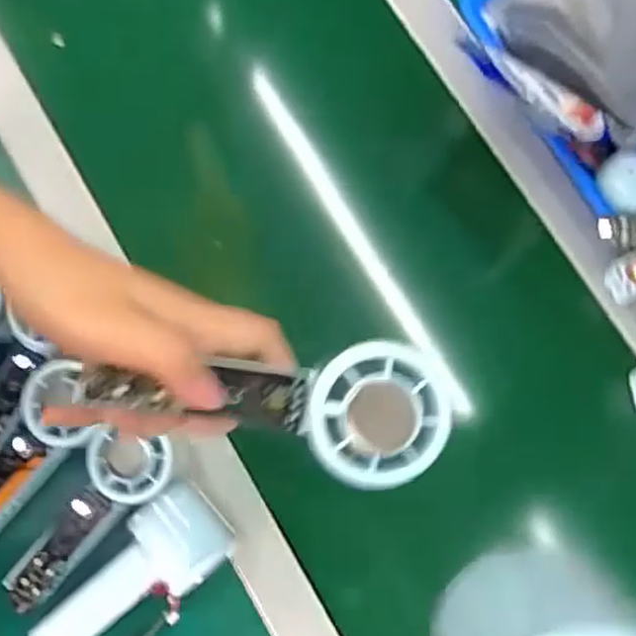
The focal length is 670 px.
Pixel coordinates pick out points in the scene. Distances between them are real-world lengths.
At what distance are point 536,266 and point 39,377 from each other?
45.5 cm

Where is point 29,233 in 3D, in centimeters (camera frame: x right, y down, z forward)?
(-11.4, -3.2, 26.3)

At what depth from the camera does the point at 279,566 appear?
0.45 meters

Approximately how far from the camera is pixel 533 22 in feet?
1.91

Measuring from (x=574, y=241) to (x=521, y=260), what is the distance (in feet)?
0.36

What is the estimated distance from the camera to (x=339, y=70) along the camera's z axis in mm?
1093

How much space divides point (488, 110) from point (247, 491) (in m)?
0.35

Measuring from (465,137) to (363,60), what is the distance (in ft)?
1.50

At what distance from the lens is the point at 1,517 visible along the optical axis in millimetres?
432

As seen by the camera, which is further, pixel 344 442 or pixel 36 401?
pixel 36 401

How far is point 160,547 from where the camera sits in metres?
0.41

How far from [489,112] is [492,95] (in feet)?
0.05

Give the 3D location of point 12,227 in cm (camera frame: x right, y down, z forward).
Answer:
(-12.1, -3.4, 26.2)

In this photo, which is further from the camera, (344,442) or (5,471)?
(5,471)

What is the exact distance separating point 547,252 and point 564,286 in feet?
0.13

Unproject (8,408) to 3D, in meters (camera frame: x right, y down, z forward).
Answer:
(-0.215, 0.064, 0.445)

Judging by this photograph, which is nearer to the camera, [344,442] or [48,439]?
[344,442]

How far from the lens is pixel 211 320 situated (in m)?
0.28

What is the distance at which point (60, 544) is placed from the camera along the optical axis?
0.42 meters

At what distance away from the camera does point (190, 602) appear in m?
0.47

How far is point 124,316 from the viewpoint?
0.25m
